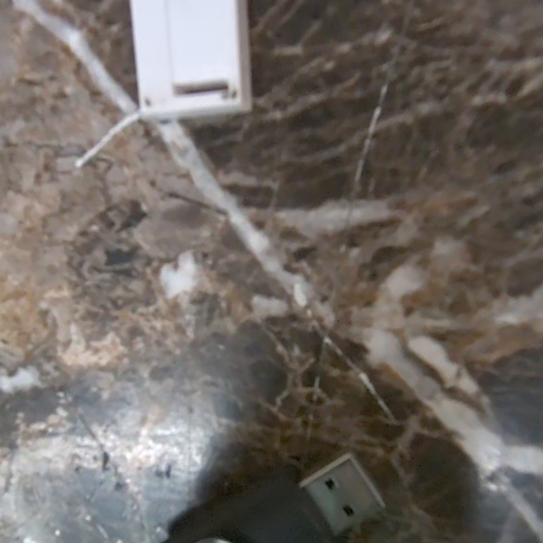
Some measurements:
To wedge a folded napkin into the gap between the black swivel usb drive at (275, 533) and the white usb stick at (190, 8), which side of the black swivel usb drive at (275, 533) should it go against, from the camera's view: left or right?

left

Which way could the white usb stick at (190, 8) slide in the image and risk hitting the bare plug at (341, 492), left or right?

right

